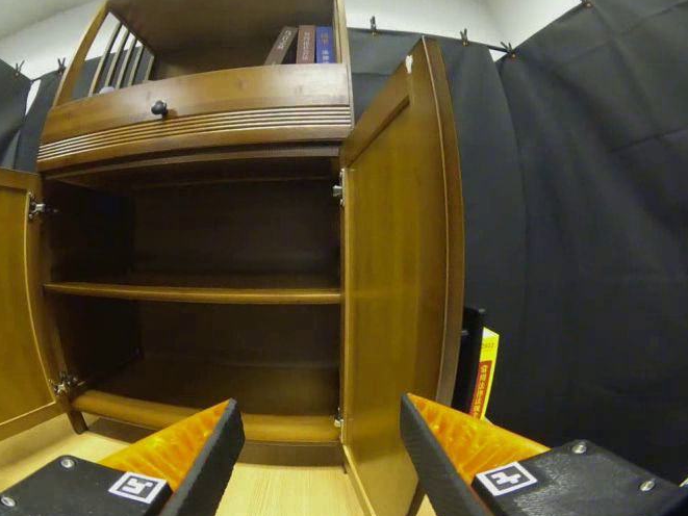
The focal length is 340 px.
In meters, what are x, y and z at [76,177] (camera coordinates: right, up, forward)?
(-0.506, 0.172, 0.467)

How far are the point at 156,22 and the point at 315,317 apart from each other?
1089 mm

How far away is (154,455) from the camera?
8.4cm

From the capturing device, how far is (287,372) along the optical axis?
2.651ft

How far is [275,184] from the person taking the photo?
2.702ft

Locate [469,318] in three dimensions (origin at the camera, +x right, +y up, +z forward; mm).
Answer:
(86, -47, 212)

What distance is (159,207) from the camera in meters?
0.797

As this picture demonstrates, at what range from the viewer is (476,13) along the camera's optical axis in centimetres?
161.7

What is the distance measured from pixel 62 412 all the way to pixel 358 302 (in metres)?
0.677

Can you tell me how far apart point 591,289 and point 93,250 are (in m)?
1.376

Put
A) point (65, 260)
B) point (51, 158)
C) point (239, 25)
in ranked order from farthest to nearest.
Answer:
point (239, 25) → point (65, 260) → point (51, 158)

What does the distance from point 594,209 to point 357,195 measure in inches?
34.61

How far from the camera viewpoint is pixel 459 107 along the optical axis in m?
1.061

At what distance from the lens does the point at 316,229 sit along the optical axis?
0.831 m

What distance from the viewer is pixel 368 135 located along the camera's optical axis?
305 mm

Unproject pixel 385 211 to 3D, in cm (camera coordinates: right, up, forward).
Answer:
(3.6, 4.4, 28.0)

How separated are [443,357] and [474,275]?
976 millimetres

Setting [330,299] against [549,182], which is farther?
[549,182]

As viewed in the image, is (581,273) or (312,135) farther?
(581,273)

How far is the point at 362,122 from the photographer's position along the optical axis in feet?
1.072

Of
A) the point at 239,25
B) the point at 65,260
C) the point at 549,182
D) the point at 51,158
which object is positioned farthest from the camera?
the point at 549,182

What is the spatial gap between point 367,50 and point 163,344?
1.340 metres

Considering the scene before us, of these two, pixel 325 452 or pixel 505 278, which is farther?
pixel 505 278
